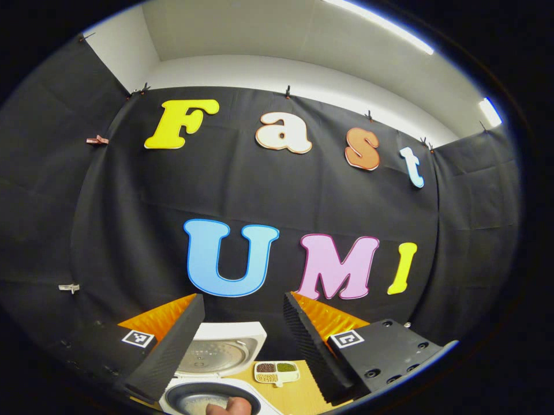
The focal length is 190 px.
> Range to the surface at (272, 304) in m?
0.568 m
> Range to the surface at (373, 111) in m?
0.937 m
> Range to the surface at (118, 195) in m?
0.507 m
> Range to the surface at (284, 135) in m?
0.723 m
